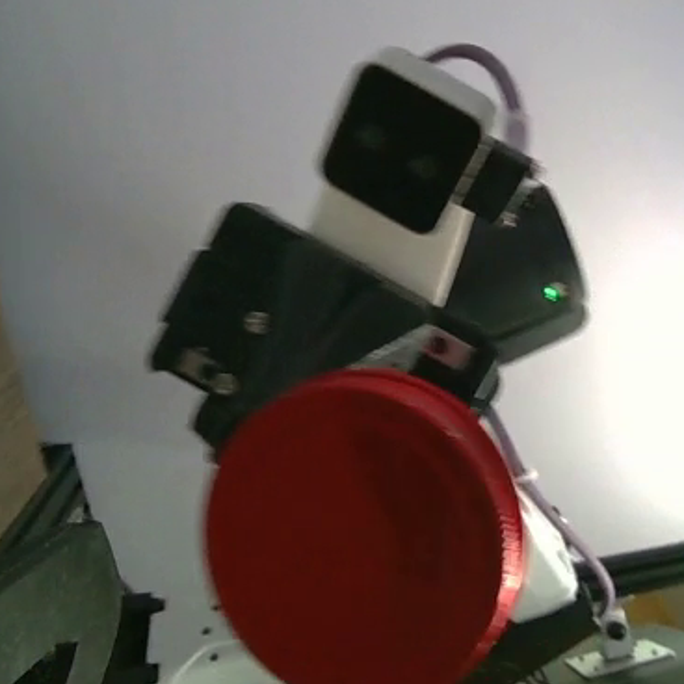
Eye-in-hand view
Operator: Should you shift left or right to be lined up with the red lid?
Robot: left
Operator: How far is the red lid in front of your fingers, counting only the gripper's forward direction? Measure in inches. Leave out the unit.
Robot: 1.3
